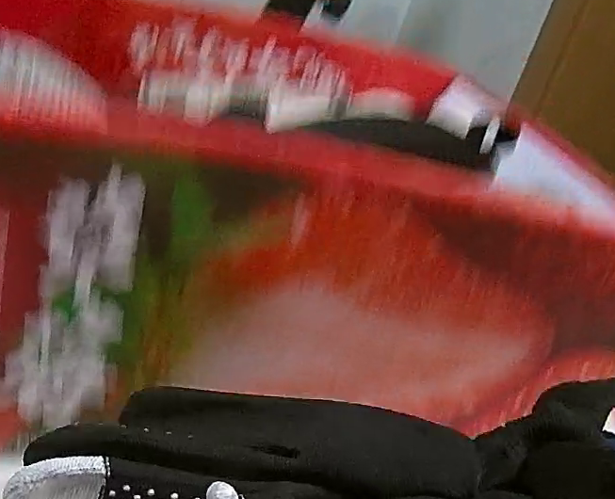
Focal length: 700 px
Does the strawberry box at (x=280, y=271) lie farther from the camera than the spot at pixel (x=103, y=73)? Write 1 for yes and 0 for no.
0

The spot at pixel (x=524, y=454) is further than the black glove at (x=327, y=459) by how much?
Estimated 2.5cm.

What distance is the spot at pixel (x=547, y=490) from the camera at?
Somewhere near 18.0cm.

Is it the spot at pixel (x=158, y=103) or the spot at pixel (x=105, y=148) that's farther from the camera?
Farther: the spot at pixel (x=158, y=103)

When you look at this photo, can you tell me which of the two, the spot at pixel (x=218, y=371) or the spot at pixel (x=248, y=33), is positioned farther away from the camera that took it?
The spot at pixel (x=248, y=33), it's more distant.

What distance separates the black glove at (x=327, y=459) from the strawberry box at (x=280, y=271)?
Best guess: 7.1cm.

Estimate the true distance between the spot at pixel (x=248, y=33) and the spot at pixel (x=105, y=148).
Approximately 24.1cm.

